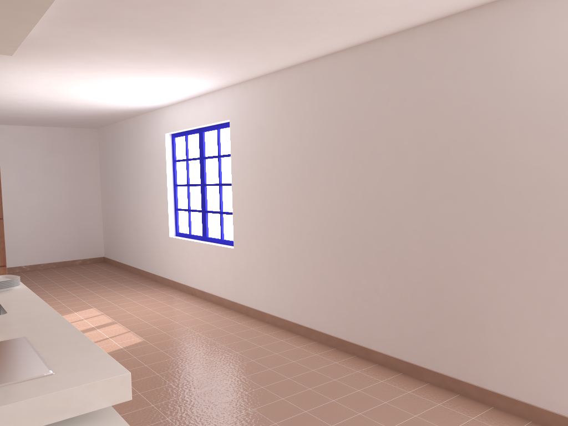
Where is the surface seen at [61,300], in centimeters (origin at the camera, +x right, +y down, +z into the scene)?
(-283, 112, 626)

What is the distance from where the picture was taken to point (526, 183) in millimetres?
2863

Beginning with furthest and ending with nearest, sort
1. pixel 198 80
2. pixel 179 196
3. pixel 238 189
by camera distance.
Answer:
1. pixel 179 196
2. pixel 238 189
3. pixel 198 80

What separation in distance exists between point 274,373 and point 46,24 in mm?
2887

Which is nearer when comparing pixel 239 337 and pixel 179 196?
pixel 239 337

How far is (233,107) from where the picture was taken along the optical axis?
5.35 metres

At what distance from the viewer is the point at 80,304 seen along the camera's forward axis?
19.9ft

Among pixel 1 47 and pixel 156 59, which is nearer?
pixel 1 47

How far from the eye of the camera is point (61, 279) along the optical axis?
25.1ft

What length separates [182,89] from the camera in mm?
5448

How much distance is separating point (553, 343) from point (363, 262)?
1492mm

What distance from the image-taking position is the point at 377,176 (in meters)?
3.77

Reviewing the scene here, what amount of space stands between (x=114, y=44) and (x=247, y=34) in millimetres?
1009

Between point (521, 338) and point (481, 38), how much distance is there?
6.04ft

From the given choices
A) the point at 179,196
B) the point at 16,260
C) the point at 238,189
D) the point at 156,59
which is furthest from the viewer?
the point at 16,260

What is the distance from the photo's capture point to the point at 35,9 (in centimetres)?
249

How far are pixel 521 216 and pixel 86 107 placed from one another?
5.68 m

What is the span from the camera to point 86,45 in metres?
3.64

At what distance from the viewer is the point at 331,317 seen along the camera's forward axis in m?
4.28

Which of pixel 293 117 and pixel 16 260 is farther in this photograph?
pixel 16 260

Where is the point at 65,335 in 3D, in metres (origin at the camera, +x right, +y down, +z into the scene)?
(-0.97, 0.55, 2.19)

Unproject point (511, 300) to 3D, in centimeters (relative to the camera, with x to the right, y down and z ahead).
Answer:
(138, 53, 298)

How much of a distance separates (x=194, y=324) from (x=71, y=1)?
3.29 metres
